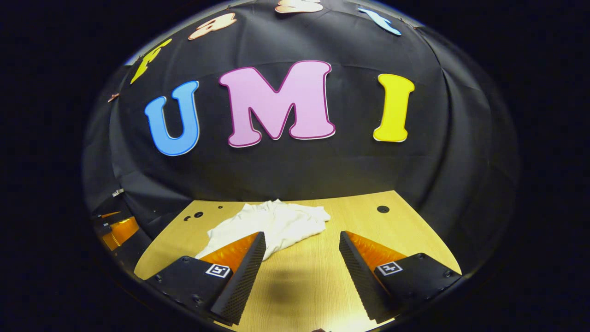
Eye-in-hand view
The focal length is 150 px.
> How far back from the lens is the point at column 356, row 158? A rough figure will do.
0.55 m
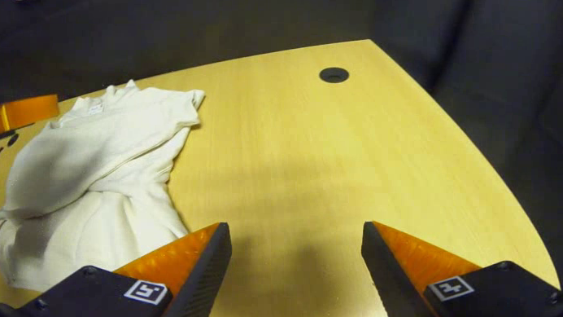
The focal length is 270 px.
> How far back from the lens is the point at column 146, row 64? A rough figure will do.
0.50 m
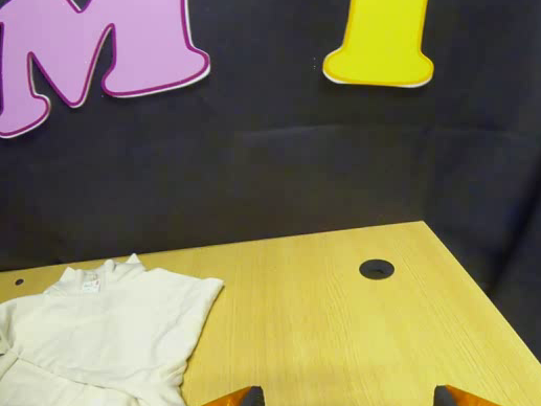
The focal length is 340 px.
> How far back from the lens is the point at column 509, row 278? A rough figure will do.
0.56 m
